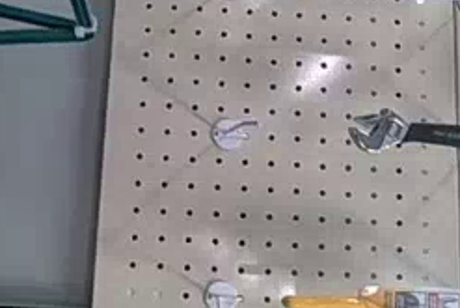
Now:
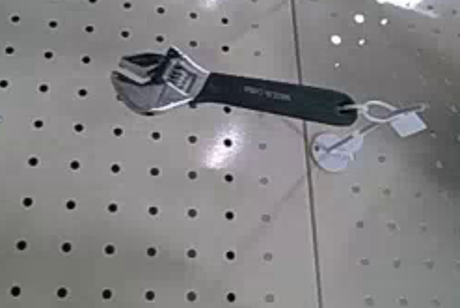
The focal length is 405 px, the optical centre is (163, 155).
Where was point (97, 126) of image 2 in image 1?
[309, 137]
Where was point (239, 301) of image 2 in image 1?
[404, 252]
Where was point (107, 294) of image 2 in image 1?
[321, 246]
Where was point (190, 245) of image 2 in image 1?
[373, 216]
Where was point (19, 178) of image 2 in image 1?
[264, 175]
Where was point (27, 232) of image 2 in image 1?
[272, 208]
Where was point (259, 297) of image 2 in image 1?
[418, 250]
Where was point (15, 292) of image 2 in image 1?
[268, 245]
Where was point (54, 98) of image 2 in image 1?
[279, 118]
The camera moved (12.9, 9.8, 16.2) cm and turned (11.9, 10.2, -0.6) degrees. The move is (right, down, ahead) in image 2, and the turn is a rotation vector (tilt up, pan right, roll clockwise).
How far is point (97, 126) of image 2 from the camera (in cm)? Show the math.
In image 1: (309, 137)
Lens distortion: small
Corrected for the turn = (309, 137) rotated by (-11.9, -10.2, 0.6) degrees = (232, 222)
Disparity in x = 232 - 97 = 135 px
Pixels from centre = 232 - 163 = 69 px
Depth = (focal length · move right - pixels from centre · move ahead) / disparity = (405 · 12.9 - 69 · 16.2) / 135 = (5224.5 - 1117.8) / 135 = 4106.7 / 135 = 30.4 cm
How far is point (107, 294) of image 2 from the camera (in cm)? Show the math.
In image 1: (321, 246)
Lens distortion: small
Corrected for the turn = (321, 246) rotated by (-11.9, -10.2, 0.6) degrees = (249, 334)
Disparity in x = 249 - 107 = 142 px
Pixels from centre = 249 - 163 = 86 px
Depth = (focal length · move right - pixels from centre · move ahead) / disparity = (405 · 12.9 - 86 · 16.2) / 142 = (5224.5 - 1393.2) / 142 = 3831.3 / 142 = 27.0 cm
